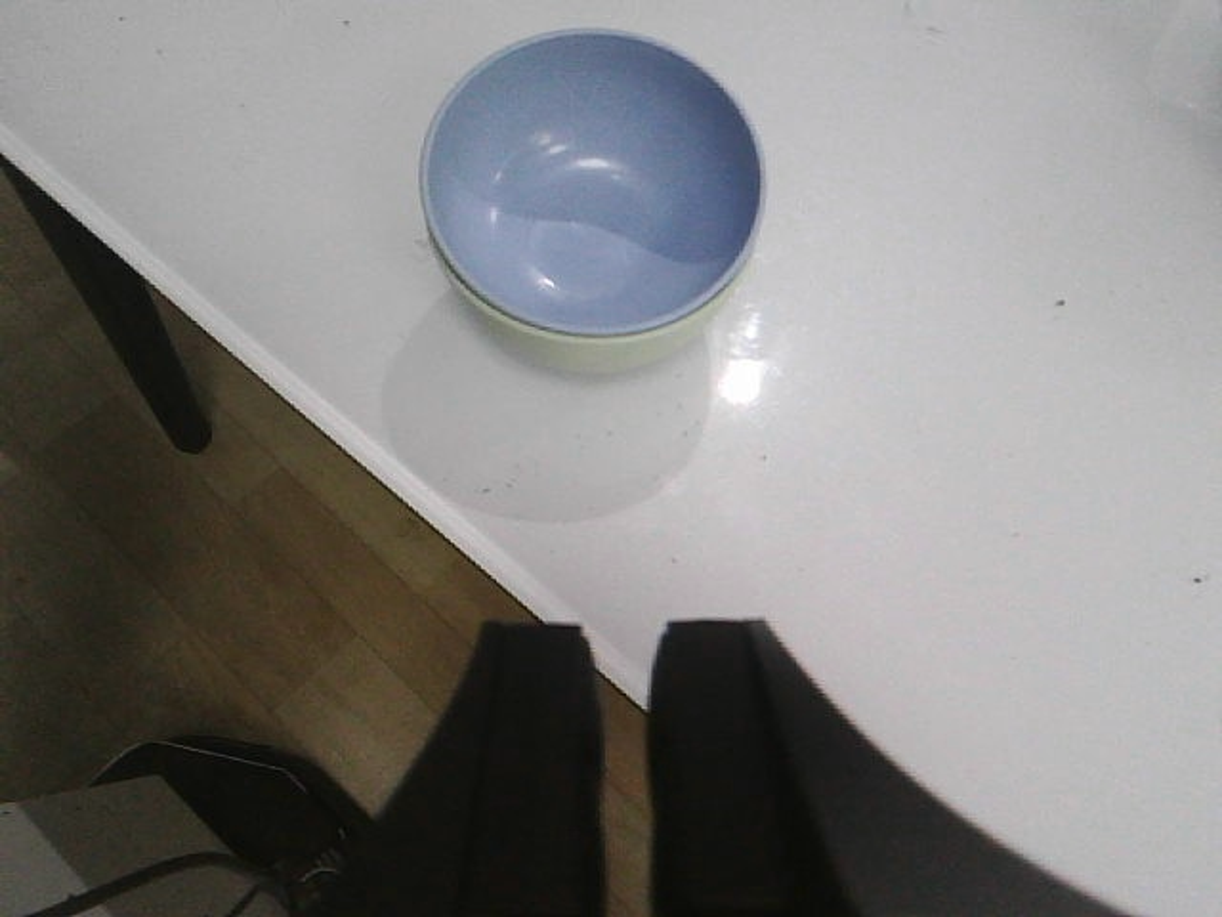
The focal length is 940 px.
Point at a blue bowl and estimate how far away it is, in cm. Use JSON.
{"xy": [592, 176], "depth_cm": 42.9}
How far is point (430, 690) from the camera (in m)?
1.076
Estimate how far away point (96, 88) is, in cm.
47.9
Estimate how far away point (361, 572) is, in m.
1.142
